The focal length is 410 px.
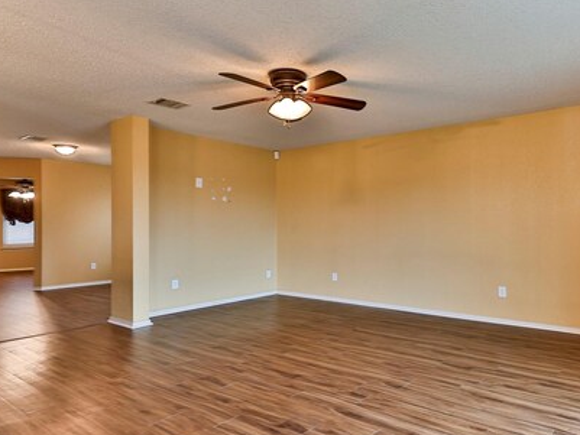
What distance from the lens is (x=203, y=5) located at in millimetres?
2480

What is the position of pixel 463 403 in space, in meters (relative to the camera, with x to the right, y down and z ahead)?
(1.15, 1.23, 2.57)

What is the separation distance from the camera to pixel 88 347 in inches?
171

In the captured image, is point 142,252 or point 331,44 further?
point 142,252

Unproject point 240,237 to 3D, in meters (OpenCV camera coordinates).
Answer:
(-0.73, 0.32, 6.66)

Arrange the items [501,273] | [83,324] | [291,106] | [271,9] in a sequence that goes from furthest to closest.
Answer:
[83,324], [501,273], [291,106], [271,9]

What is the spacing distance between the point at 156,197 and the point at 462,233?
155 inches

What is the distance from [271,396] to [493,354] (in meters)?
2.05

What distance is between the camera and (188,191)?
238 inches

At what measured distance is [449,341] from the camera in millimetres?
3968

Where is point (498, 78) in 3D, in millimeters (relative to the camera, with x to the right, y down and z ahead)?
(1787, -1191, 3364)

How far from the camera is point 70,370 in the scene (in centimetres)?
365

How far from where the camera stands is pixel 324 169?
650 cm

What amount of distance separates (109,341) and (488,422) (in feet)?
12.3

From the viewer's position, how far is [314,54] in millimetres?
3030

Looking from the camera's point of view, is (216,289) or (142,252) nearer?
(142,252)

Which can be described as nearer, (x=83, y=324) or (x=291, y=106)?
(x=291, y=106)

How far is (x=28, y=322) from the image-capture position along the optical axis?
5.60m

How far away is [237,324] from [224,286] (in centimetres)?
143

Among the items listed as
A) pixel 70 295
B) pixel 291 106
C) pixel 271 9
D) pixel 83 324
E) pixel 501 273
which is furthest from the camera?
pixel 70 295

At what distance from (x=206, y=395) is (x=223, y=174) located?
3.94 meters

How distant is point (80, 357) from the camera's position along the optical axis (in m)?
4.01

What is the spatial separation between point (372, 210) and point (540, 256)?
2333 millimetres
